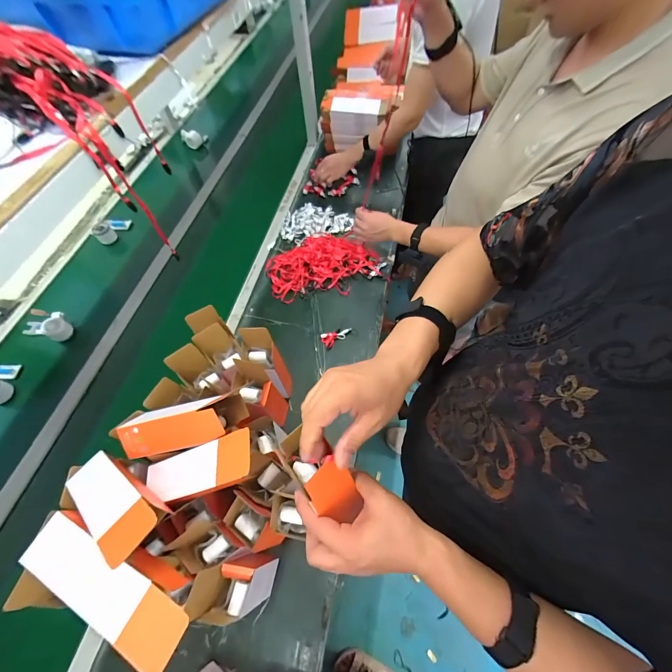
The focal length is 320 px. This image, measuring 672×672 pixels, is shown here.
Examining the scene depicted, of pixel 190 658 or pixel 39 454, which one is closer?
pixel 190 658

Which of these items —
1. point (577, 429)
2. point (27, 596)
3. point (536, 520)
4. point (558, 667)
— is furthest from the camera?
point (27, 596)

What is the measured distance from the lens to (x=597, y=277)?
23.4 cm

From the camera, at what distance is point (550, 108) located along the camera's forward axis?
0.536 metres

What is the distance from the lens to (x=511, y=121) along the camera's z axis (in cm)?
60.9

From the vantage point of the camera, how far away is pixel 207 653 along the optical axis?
1.882ft

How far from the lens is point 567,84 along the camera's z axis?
507 mm

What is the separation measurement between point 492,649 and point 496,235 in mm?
436

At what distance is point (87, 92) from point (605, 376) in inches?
29.01

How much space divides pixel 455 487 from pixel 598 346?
8.23 inches

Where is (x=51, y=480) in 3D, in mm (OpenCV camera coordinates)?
(-719, 366, 796)

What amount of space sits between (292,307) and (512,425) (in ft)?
2.448

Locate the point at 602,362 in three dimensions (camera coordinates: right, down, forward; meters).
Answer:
(0.180, 0.018, 0.213)

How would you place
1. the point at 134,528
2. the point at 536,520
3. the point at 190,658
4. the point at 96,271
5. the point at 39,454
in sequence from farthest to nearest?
the point at 96,271 → the point at 39,454 → the point at 190,658 → the point at 134,528 → the point at 536,520

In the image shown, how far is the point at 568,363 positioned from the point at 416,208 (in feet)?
4.119

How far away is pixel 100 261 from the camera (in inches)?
46.13

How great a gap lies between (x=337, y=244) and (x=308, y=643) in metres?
0.938

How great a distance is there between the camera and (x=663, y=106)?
236 millimetres

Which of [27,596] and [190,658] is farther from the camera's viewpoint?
[190,658]

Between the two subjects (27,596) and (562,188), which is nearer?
(562,188)

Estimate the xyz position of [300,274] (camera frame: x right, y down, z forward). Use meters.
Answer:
(-0.110, -0.190, 0.978)

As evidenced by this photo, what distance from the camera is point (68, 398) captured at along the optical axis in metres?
0.880

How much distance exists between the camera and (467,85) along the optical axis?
755mm
